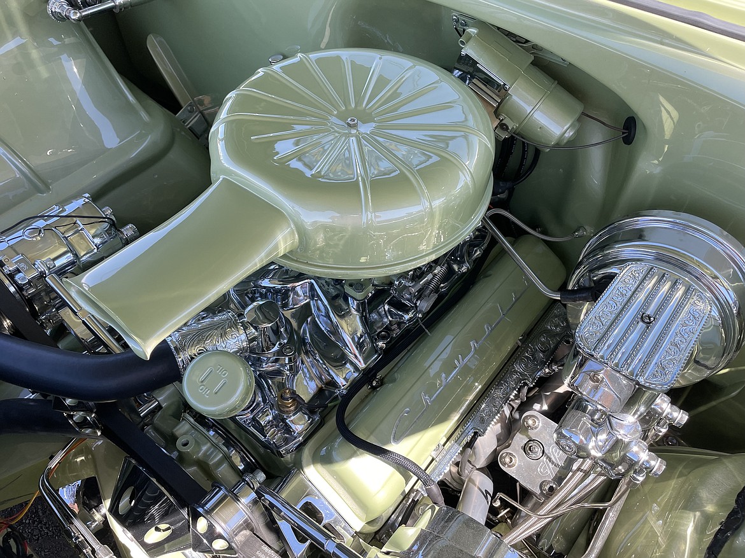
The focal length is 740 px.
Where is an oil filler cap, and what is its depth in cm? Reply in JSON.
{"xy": [218, 383], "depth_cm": 93.8}
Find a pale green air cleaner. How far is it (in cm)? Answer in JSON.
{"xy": [309, 189], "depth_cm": 87.9}
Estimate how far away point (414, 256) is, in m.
0.948
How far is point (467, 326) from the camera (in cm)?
120.1
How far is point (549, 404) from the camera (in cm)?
122.8
